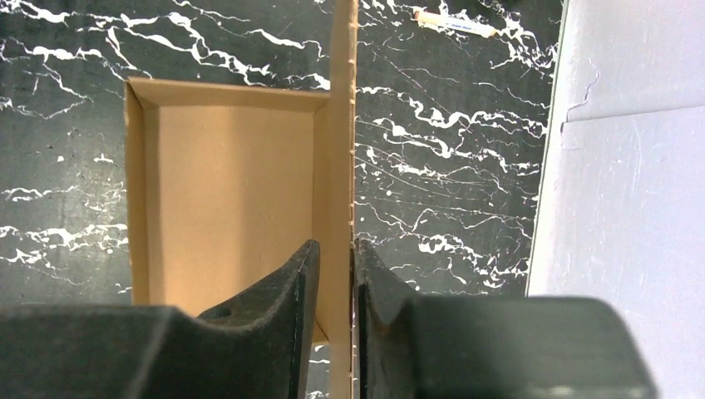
For the fingertips to be even with the box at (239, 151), the arm must advance 21.5 cm.
In this image, the box sits on the gripper's left.
